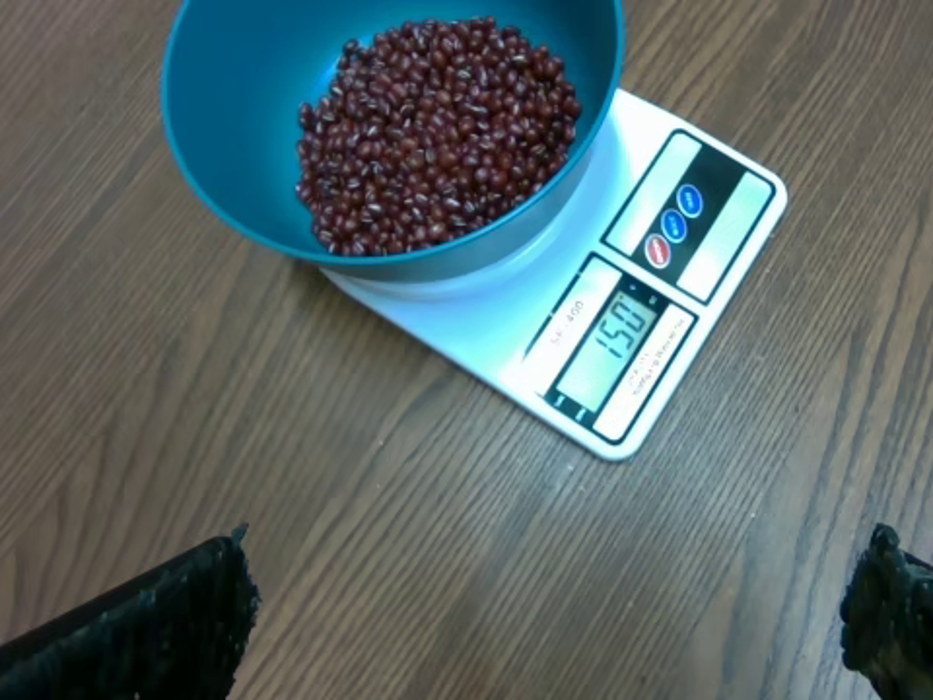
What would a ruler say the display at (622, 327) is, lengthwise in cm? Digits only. 5.0
